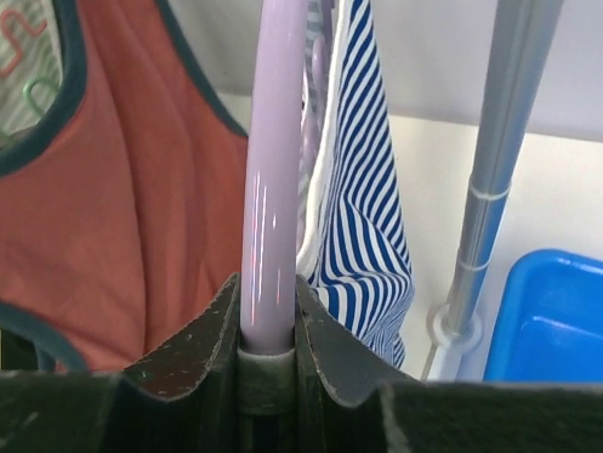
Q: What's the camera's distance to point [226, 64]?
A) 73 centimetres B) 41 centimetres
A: A
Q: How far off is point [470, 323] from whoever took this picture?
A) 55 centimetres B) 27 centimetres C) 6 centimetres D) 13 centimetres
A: A
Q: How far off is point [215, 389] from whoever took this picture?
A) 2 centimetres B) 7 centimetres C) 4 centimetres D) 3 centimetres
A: B
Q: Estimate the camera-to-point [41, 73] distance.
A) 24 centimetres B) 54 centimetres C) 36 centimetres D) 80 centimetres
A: C
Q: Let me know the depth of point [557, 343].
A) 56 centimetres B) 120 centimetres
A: A
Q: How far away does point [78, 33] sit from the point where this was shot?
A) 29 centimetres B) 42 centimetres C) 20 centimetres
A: A
